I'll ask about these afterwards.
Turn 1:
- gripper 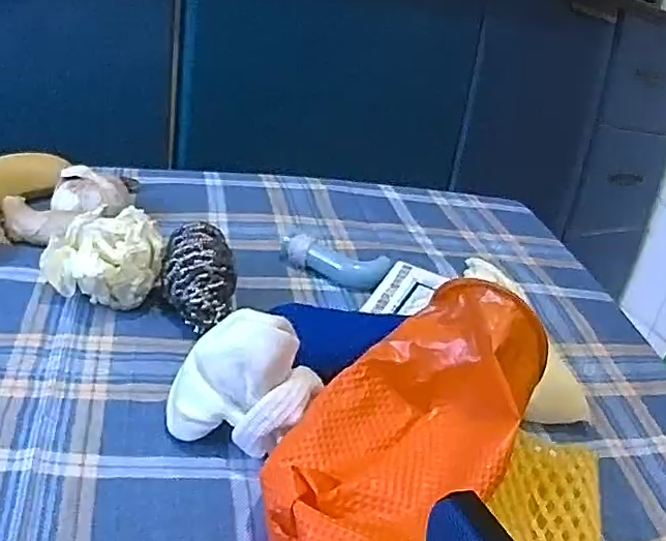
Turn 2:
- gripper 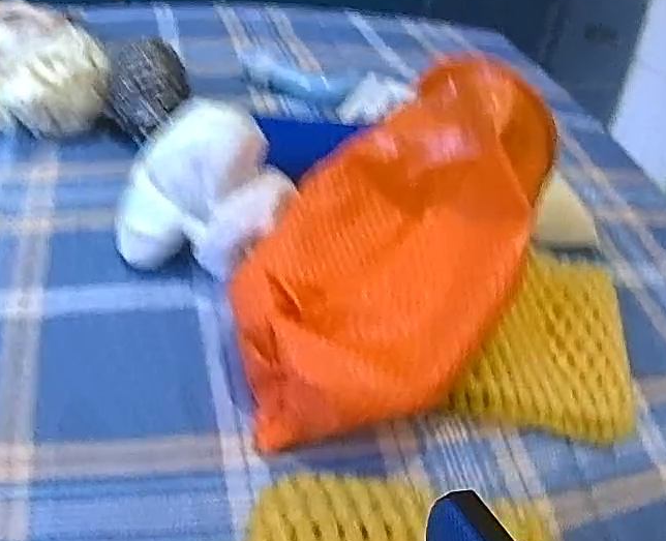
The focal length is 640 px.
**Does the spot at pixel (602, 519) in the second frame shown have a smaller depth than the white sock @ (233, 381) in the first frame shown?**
Yes

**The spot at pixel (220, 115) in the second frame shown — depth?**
8.0 inches

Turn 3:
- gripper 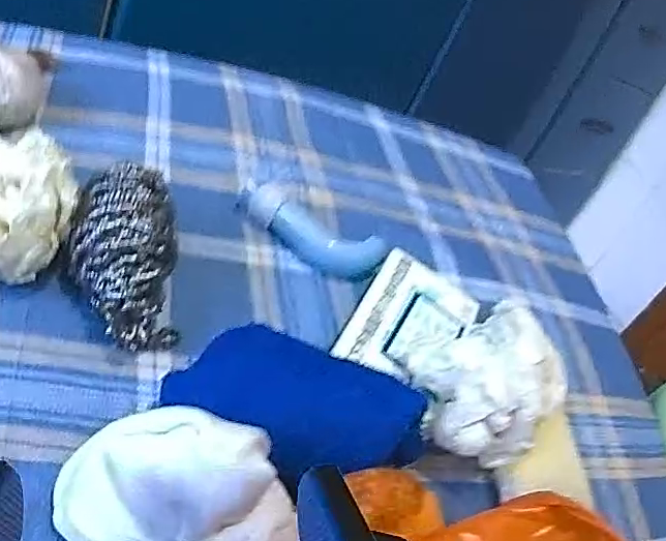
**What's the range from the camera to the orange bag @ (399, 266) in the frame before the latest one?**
7.7 inches

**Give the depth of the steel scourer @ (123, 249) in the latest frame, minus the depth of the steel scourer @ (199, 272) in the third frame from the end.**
-4.6 inches

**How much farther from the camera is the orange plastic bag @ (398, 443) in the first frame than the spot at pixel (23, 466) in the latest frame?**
2.5 inches

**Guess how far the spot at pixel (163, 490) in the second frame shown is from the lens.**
6.4 inches

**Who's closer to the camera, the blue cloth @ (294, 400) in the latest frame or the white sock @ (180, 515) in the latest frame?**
The white sock

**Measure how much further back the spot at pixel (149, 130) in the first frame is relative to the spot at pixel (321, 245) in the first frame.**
11.7 inches

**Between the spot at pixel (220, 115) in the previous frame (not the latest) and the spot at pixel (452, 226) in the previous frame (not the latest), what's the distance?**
3.2 inches

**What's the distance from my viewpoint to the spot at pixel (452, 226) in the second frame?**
7.9 inches

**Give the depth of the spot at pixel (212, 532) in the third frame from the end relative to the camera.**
8.8 inches

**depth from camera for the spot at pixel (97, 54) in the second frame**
11.0 inches

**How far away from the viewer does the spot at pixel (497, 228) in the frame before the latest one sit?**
7.5 inches

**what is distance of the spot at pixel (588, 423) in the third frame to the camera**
12.4 inches

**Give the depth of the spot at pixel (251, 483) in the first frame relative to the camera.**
9.9 inches

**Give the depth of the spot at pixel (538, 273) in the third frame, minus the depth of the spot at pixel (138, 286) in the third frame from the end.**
2.7 inches

